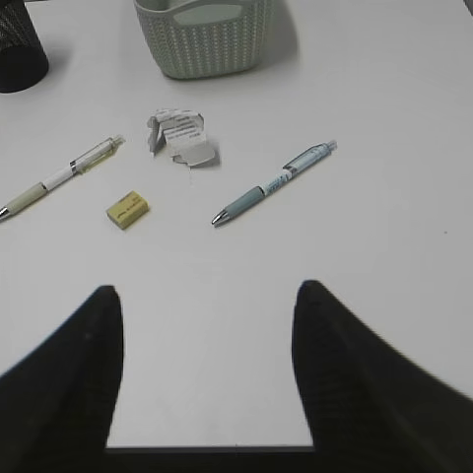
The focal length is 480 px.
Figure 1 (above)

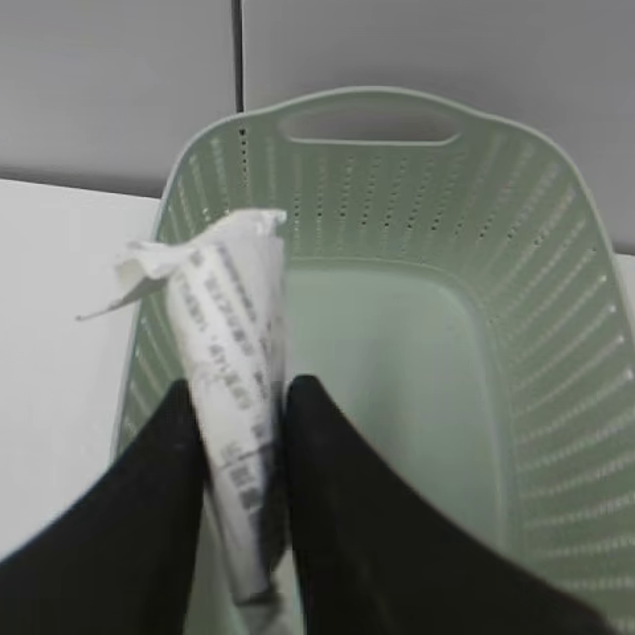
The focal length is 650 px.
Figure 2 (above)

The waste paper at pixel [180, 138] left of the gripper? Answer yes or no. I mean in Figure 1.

yes

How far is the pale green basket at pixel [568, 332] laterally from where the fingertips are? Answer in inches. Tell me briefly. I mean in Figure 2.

Approximately 4.8in right.

